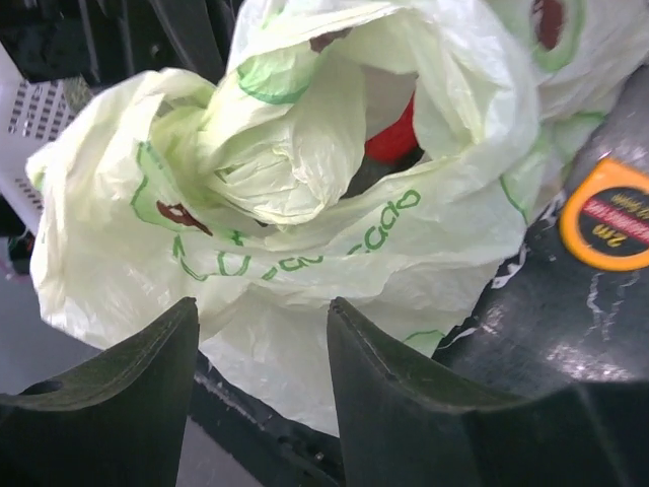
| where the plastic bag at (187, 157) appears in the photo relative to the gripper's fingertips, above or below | Above. |
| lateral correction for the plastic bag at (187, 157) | Left. |
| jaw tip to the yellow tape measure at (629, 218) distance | 23 cm. |
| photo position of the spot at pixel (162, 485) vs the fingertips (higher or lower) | Lower. |
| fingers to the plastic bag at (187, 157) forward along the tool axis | 4 cm. |
